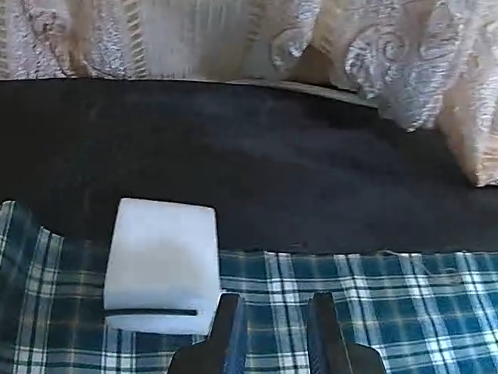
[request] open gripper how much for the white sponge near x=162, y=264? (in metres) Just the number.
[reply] 0.045
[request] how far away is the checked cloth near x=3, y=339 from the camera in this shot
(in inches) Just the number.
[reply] 6.2
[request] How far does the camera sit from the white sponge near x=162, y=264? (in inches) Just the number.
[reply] 7.1
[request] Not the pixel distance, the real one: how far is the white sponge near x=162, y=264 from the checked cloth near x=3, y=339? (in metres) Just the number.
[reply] 0.076
